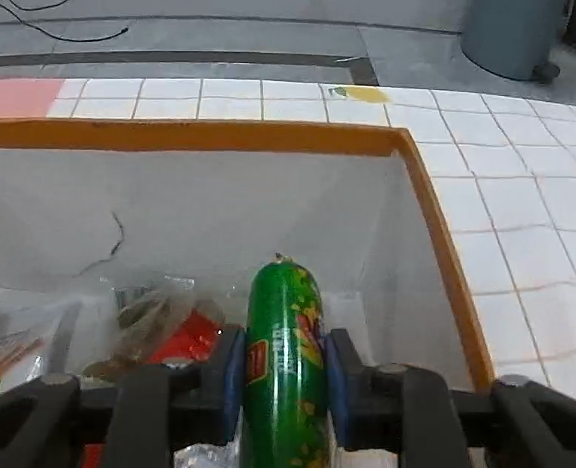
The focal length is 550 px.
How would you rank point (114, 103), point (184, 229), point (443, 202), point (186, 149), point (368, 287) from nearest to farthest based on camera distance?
point (186, 149), point (184, 229), point (368, 287), point (443, 202), point (114, 103)

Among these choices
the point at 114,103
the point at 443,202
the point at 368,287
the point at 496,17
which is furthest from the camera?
the point at 496,17

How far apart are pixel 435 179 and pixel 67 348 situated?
0.255m

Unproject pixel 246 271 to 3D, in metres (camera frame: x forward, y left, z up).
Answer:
(0.268, 0.020, -0.018)

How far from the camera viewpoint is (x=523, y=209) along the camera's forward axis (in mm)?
354

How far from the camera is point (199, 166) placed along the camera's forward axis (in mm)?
217

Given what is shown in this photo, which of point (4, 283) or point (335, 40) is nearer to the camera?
point (4, 283)

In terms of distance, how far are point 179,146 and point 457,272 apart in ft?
0.369

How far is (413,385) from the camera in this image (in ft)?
0.311

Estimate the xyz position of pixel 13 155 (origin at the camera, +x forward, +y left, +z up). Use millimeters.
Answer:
(205, 111, 31)

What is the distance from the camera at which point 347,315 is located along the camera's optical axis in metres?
0.278

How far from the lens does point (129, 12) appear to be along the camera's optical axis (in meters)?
1.322

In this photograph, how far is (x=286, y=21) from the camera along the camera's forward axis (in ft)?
4.562

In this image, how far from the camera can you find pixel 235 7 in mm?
1345

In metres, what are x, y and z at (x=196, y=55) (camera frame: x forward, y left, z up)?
(1.250, 0.216, 0.417)

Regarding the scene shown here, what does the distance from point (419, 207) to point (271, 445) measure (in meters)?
0.117

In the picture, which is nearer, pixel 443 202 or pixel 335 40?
pixel 443 202

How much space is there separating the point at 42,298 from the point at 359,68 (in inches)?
44.28

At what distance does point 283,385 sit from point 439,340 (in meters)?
0.078

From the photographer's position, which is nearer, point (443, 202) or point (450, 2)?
point (443, 202)

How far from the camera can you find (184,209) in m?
0.233

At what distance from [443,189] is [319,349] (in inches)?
10.20

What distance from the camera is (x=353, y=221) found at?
0.247m
